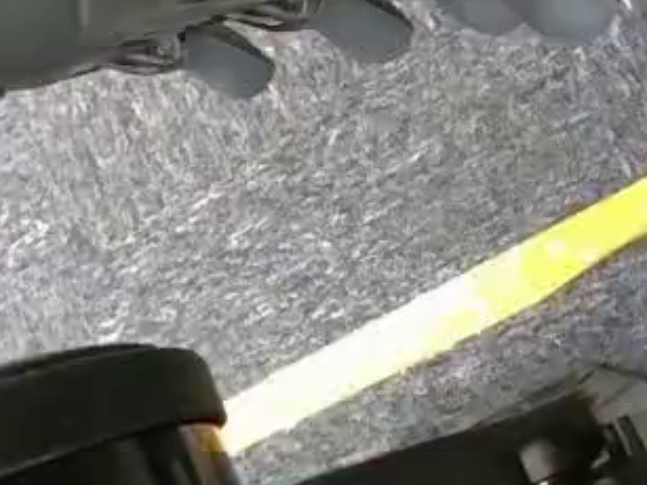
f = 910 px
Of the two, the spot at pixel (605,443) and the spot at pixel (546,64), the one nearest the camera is the spot at pixel (605,443).
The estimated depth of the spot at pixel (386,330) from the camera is 69 cm.
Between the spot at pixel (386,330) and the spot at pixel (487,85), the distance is 20 cm.
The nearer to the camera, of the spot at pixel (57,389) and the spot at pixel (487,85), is the spot at pixel (57,389).
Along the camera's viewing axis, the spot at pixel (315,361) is 71 cm out.
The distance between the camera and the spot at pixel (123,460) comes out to 18 cm.
